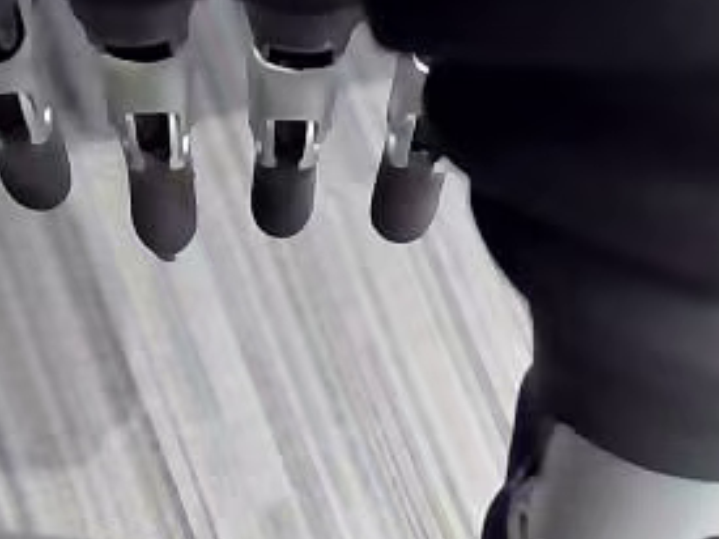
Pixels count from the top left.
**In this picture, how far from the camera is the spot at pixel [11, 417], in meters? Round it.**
0.53

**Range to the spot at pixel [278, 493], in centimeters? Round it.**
59

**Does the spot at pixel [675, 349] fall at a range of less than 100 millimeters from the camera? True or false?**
True.

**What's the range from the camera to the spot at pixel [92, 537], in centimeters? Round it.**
53

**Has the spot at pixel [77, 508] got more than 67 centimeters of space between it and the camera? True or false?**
False.

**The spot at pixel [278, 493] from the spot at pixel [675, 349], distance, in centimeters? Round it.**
55

